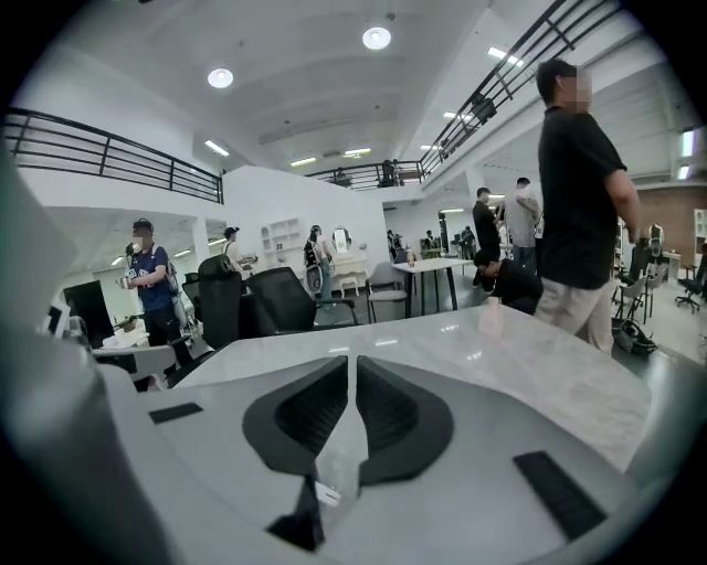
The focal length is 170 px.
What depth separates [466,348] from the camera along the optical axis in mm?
331

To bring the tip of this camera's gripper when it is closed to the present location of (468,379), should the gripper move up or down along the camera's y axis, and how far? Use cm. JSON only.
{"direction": "down", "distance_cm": 13.3}

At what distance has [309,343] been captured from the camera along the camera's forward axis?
1.589 ft

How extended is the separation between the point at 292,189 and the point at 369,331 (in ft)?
11.006

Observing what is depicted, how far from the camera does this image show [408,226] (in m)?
4.669

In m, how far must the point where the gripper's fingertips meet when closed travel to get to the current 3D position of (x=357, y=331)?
0.429

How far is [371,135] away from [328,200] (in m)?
4.145

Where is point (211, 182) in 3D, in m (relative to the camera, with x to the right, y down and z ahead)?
(-3.359, -2.261, 2.853)

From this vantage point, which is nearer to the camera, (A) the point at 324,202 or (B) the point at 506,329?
(B) the point at 506,329

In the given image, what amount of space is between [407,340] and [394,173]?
16.374 ft

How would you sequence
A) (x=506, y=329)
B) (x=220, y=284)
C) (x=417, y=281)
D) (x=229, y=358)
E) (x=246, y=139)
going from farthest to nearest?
(x=246, y=139), (x=417, y=281), (x=220, y=284), (x=229, y=358), (x=506, y=329)

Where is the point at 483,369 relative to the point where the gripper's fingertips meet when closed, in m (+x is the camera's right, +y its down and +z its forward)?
(0.260, 0.125, 0.152)

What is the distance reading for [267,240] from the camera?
10.108 ft

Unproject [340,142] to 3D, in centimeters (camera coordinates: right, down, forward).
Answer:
(-53.8, -505.4, 516.4)

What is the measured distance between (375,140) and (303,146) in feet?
8.736

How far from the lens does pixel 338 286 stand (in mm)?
3089

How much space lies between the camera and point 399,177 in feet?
13.753

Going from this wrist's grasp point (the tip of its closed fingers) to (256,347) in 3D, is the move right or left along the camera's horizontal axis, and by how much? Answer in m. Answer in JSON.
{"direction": "left", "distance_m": 0.323}

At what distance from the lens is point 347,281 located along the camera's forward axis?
121.05 inches

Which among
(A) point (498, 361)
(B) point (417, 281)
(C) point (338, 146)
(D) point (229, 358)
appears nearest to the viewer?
(A) point (498, 361)

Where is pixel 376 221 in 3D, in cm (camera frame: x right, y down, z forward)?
(40.3, -112.3, 311.7)

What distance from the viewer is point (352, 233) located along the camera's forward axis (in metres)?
3.120

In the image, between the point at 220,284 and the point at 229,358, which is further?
the point at 220,284

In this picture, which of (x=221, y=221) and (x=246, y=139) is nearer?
(x=221, y=221)

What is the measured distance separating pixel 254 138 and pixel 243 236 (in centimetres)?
410.8

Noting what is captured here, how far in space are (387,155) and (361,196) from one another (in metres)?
4.694

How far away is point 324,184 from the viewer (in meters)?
2.939
